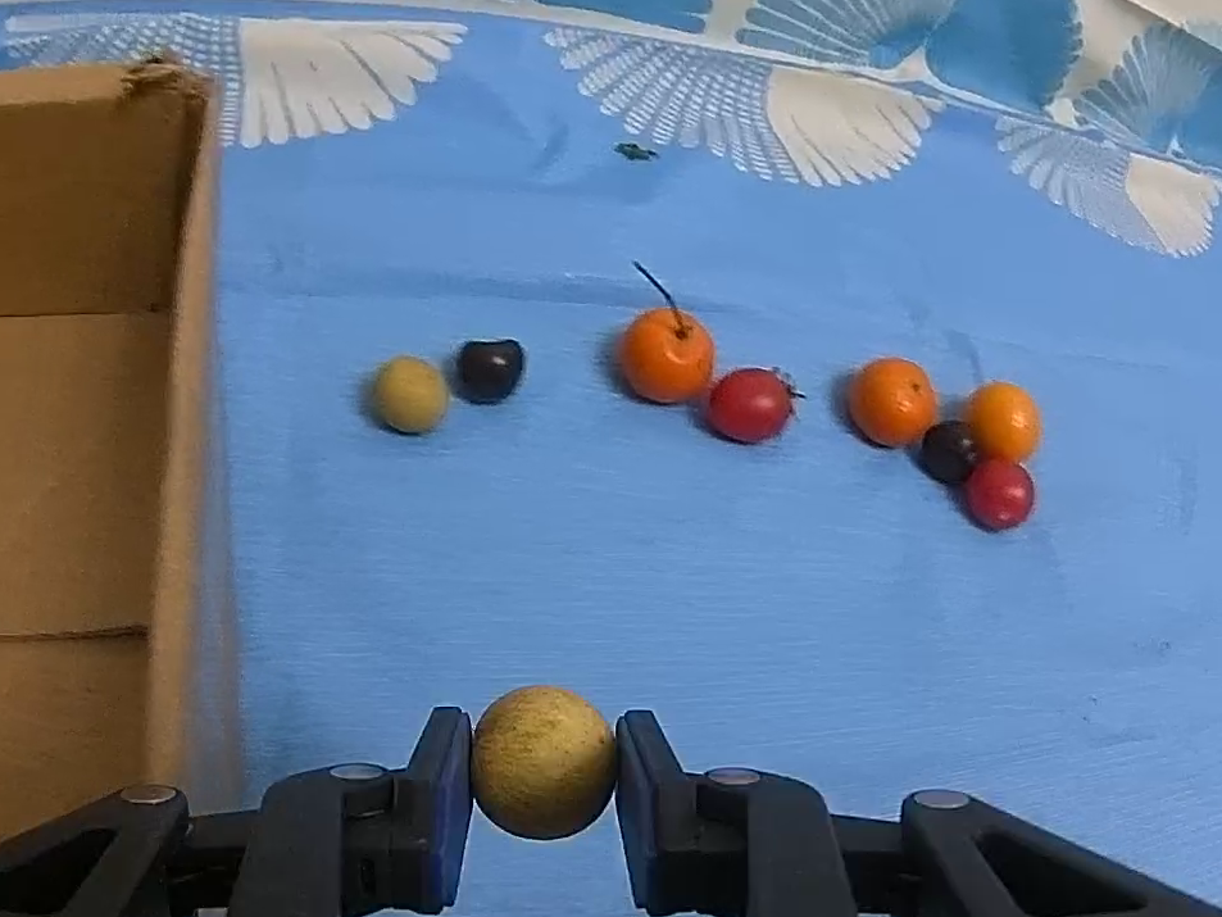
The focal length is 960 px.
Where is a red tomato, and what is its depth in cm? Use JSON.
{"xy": [748, 404], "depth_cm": 36.5}
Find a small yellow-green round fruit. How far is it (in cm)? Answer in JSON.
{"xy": [541, 740], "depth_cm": 12.9}
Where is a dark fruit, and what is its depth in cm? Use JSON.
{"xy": [491, 363], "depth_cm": 35.2}
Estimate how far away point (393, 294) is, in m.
0.384
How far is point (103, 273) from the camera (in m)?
0.301
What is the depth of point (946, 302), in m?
0.455
